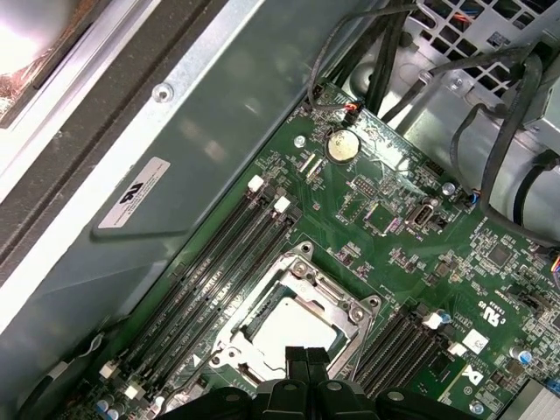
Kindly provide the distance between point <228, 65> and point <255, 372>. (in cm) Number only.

18.3

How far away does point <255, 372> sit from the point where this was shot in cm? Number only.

21.9

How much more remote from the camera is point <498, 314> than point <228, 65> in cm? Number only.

10.9

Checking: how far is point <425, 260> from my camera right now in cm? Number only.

22.3

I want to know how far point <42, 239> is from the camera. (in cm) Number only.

8.0

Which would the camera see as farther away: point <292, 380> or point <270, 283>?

point <270, 283>

